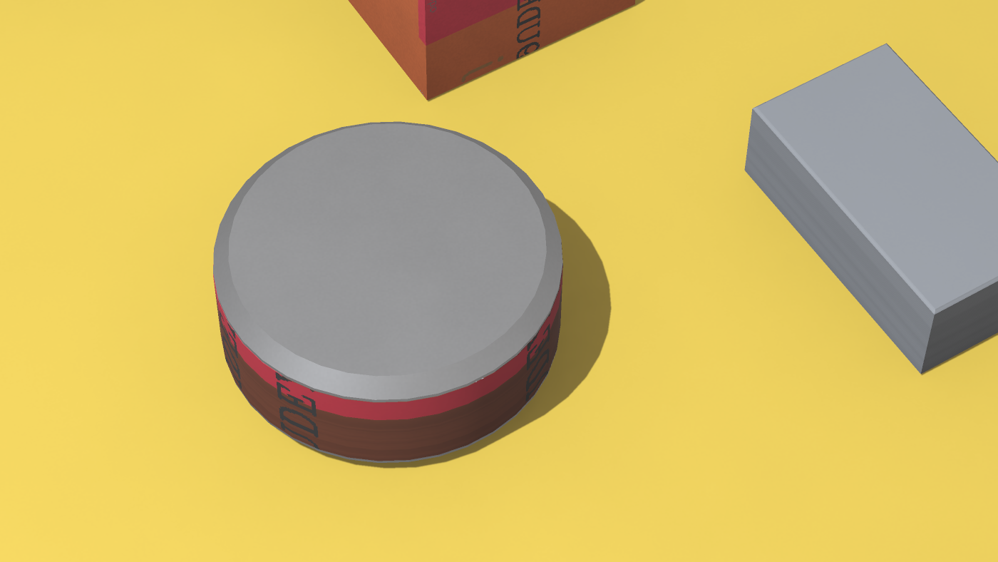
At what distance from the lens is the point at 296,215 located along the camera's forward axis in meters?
0.662

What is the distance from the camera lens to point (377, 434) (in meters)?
0.646

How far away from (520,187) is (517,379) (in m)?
0.049

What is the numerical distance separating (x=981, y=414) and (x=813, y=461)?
0.045 meters

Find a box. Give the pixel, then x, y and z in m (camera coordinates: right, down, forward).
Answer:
(887, 200), at (0.097, -0.020, 0.677)

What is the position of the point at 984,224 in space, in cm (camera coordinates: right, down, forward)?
(12.0, -1.4, 67.2)

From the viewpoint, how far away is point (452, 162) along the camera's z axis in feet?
2.206

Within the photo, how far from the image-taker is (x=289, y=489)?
656 mm

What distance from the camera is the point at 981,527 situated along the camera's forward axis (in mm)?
651

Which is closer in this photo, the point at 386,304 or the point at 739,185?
the point at 386,304

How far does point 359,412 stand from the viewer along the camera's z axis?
640 millimetres

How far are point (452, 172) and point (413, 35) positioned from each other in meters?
0.061

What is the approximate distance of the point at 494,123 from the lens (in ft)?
2.381

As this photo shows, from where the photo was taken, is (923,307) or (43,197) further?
(43,197)

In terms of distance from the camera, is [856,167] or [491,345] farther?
[856,167]

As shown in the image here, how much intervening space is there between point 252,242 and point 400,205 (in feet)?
0.122

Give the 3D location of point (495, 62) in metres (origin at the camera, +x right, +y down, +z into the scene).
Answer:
(-0.001, -0.059, 0.734)

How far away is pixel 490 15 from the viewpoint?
71.8cm
